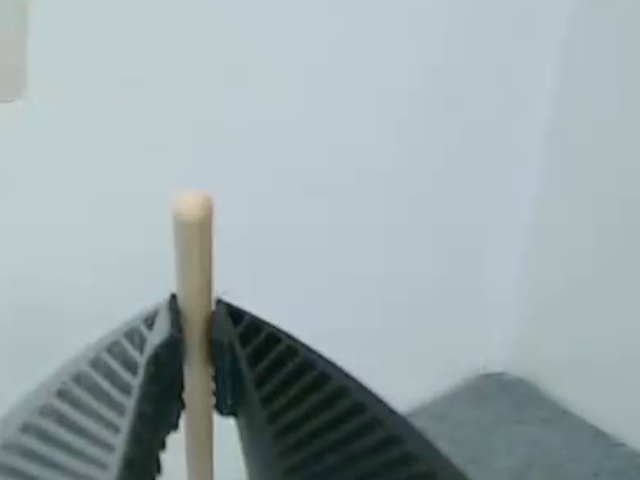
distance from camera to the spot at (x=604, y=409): 0.73 metres
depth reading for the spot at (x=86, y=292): 0.46 metres
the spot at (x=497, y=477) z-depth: 0.67 metres
